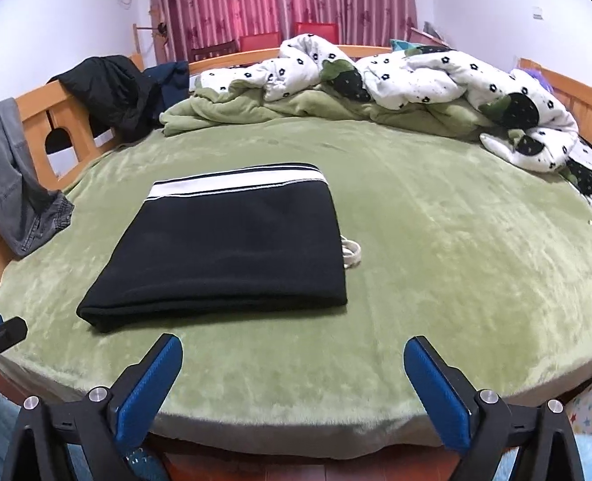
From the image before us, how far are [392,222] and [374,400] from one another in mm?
265

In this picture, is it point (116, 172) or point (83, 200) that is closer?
point (83, 200)

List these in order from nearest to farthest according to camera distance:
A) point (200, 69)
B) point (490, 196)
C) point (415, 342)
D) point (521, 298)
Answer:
point (415, 342) < point (521, 298) < point (490, 196) < point (200, 69)

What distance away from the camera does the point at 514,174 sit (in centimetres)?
53.9

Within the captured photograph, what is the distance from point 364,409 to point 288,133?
704mm

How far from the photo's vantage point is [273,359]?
246mm

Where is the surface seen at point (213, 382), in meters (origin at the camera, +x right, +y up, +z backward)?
(-0.080, -0.136, -0.231)

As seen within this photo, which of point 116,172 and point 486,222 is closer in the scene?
point 486,222

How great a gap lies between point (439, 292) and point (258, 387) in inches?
9.06

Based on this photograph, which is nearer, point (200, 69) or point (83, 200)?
point (83, 200)

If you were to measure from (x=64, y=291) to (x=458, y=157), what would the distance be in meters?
0.902

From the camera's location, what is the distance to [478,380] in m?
0.207

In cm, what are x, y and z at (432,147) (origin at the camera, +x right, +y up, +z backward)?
(36.6, 25.6, -64.7)

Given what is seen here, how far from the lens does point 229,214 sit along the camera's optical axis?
0.367 metres

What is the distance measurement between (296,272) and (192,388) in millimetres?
161

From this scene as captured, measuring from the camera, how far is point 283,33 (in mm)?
1864

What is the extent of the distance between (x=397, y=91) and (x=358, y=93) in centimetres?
14.4

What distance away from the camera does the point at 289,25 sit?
5.986 ft

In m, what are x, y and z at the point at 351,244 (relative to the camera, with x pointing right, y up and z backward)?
(0.071, -0.005, -0.348)

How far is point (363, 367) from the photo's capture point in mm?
234

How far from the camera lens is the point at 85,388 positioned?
0.707 ft

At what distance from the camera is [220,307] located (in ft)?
0.968

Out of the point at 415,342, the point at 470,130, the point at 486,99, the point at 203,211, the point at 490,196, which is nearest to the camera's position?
the point at 415,342
